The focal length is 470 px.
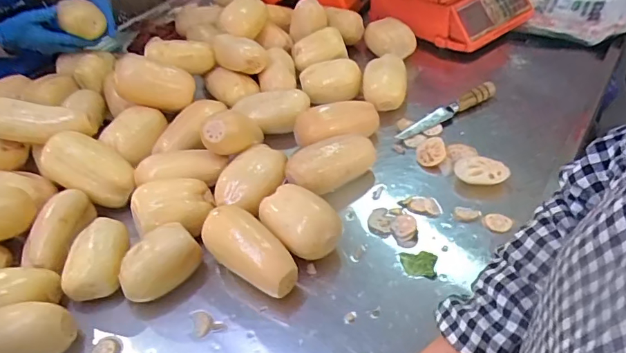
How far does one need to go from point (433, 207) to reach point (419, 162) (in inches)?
3.67

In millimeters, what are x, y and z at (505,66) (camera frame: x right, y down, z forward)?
(373, -212, 906)

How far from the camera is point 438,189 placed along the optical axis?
26.24 inches

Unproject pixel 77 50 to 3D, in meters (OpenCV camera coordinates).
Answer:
(-0.537, -0.288, 1.066)

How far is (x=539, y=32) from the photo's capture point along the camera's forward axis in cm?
97.9

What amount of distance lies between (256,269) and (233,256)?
1.49 inches

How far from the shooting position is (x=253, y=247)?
550mm

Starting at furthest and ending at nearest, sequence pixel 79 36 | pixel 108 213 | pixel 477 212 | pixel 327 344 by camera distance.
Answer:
pixel 79 36 > pixel 108 213 > pixel 477 212 > pixel 327 344

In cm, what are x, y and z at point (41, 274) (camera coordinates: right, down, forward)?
(-34.0, 12.2, 58.4)

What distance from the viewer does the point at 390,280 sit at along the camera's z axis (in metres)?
0.56

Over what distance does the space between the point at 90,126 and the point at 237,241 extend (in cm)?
39.9

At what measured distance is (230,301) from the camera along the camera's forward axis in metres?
0.57

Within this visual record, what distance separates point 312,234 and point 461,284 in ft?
0.60

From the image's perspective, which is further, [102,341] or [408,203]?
[408,203]

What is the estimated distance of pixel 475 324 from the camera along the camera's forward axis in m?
0.34

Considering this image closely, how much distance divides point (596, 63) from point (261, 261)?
73.3cm

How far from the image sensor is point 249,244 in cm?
55.3

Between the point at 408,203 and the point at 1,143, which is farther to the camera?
the point at 1,143

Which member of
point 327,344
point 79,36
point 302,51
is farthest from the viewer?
point 79,36

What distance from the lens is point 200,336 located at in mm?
544

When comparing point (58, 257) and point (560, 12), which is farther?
point (560, 12)

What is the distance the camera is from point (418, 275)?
564mm

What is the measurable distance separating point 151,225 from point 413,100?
1.607 feet
